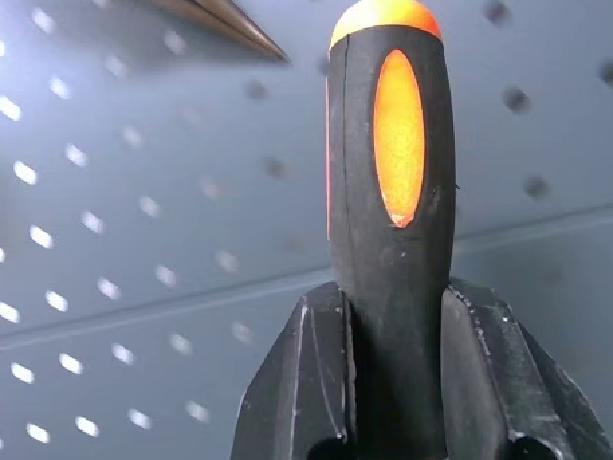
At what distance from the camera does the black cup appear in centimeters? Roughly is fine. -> I don't see a black cup.
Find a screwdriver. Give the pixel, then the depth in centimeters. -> (395, 196), 9 cm
